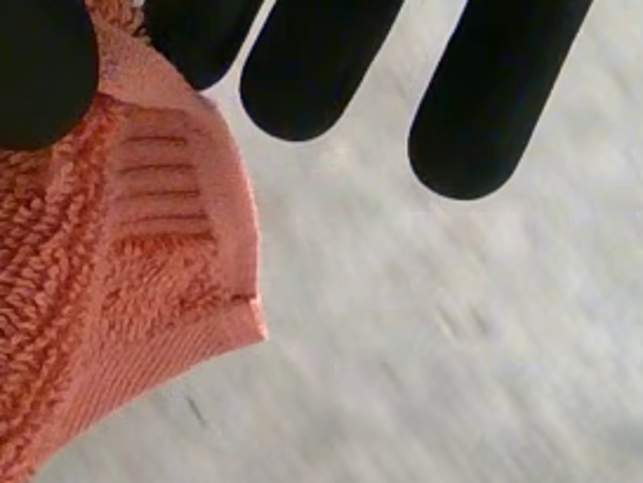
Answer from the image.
**Question:** How far away from the viewer does the spot at <434, 446> sit?
a. 26 cm
b. 119 cm
c. 256 cm
d. 55 cm
**Answer:** d.

**Question:** camera to the spot at <312, 387> distance pls
a. 18 cm
b. 32 cm
c. 57 cm
**Answer:** c.

**Question:** Let me check the distance from the spot at <639, 255> to the spot at <580, 399>.
a. 6 cm
b. 14 cm
c. 3 cm
d. 9 cm
**Answer:** d.

**Question:** How far off is the spot at <481, 394> from whoever took this picture?
a. 30 cm
b. 16 cm
c. 9 cm
d. 56 cm
**Answer:** d.

**Question:** Guess how far the spot at <206, 411> is from the lens.
a. 10 cm
b. 18 cm
c. 32 cm
d. 58 cm
**Answer:** d.

**Question:** Please tell me the depth of the spot at <580, 399> as seen from the camera.
a. 27 cm
b. 55 cm
c. 114 cm
**Answer:** b.

**Question:** depth from camera for the spot at <531, 455>
a. 55 cm
b. 7 cm
c. 14 cm
d. 28 cm
**Answer:** a.

**Question:** Tell me how far into the scene the spot at <639, 255> sits, measured from the camera.
a. 94 cm
b. 56 cm
**Answer:** b.

